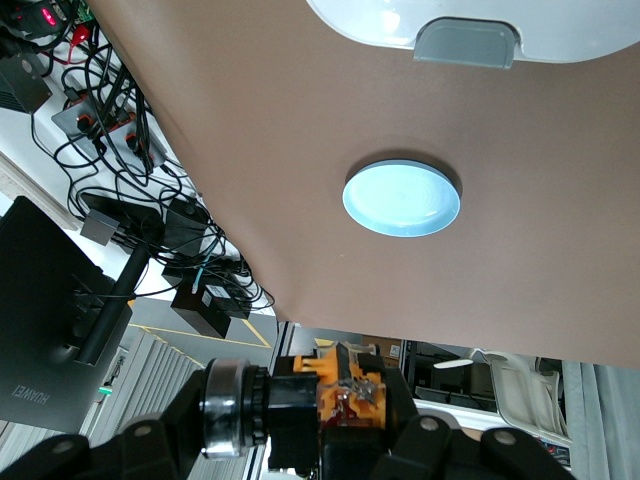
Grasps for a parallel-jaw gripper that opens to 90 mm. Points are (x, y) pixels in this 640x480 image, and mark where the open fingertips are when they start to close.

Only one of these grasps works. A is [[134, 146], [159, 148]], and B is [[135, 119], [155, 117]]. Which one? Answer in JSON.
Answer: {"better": "B", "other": "blocked"}

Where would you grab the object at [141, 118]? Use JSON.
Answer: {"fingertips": [[131, 126], [167, 149]]}

